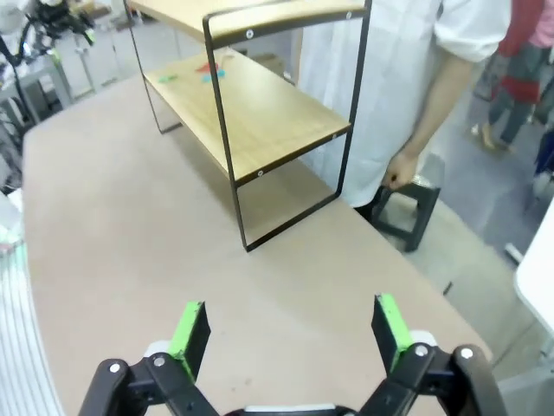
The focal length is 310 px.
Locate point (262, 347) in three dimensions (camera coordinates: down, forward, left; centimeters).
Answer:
(18.3, 40.9, 2.1)

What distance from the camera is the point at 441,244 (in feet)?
4.698

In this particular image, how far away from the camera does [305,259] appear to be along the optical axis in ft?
1.626

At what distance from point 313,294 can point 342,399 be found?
0.532 ft

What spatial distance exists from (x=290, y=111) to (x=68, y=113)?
0.786 meters

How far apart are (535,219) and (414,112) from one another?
167.7 centimetres

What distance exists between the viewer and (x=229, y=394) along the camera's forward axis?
367 mm

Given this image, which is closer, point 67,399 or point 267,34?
point 267,34

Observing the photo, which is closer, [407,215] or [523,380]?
[523,380]

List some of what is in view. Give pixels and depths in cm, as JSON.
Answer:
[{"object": "small dark stool", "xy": [407, 209], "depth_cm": 156.4}, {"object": "shelf", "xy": [252, 113], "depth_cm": 46.4}]

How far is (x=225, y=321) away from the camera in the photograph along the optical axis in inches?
17.02

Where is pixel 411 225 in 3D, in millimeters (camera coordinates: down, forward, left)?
(49, 1500, -687)

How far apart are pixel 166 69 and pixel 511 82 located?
2100 mm

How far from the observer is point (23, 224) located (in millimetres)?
544

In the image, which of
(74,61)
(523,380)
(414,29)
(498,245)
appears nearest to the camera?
(414,29)

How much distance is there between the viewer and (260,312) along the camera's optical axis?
44.2 cm

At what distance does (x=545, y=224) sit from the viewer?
524mm

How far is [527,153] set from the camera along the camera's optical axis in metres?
1.898
